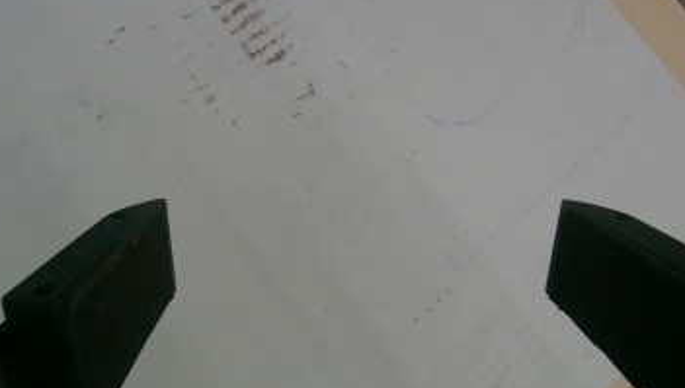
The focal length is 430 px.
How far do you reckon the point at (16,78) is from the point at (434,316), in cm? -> around 30.3 cm
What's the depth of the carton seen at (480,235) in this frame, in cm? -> no carton visible
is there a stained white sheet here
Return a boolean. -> true
